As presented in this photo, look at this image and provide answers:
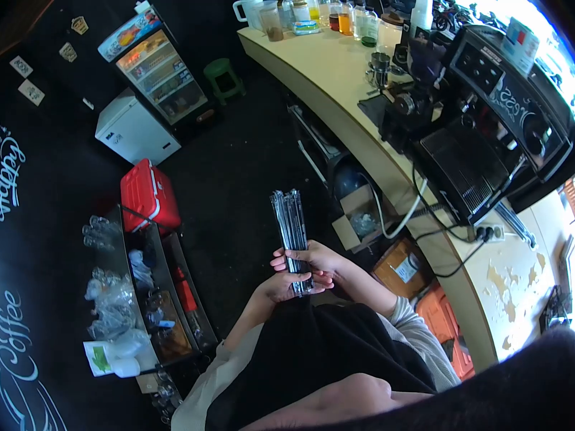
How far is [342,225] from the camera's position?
3.851 ft

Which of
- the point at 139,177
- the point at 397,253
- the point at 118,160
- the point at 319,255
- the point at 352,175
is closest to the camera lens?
the point at 319,255

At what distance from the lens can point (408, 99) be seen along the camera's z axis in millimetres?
449

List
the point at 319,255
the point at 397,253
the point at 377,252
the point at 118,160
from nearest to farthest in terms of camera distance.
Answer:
1. the point at 319,255
2. the point at 397,253
3. the point at 377,252
4. the point at 118,160

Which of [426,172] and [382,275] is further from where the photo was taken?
[382,275]

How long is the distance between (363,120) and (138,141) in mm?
2029

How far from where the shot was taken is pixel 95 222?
0.952m

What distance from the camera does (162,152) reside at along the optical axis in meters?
2.006

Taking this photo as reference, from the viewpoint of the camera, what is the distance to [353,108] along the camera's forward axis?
0.717 meters

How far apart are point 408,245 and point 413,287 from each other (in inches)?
9.15

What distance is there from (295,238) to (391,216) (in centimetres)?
82.6

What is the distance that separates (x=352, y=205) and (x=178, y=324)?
127.2 cm

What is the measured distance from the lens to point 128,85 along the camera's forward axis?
1334mm

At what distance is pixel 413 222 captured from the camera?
0.677 meters

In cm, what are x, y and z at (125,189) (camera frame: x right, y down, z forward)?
(-139.7, -24.2, 152.6)

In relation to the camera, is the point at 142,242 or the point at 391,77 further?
the point at 142,242

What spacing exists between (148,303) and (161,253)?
0.382 metres

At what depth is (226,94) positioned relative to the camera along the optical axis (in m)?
2.125

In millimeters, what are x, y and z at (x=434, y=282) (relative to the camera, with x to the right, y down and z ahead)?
(806, 355, 964)

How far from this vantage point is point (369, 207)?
1276 mm

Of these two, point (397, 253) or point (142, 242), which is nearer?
point (397, 253)

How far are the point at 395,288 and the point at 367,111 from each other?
89.6cm

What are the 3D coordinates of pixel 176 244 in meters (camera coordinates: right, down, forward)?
(-0.918, 0.233, 1.649)
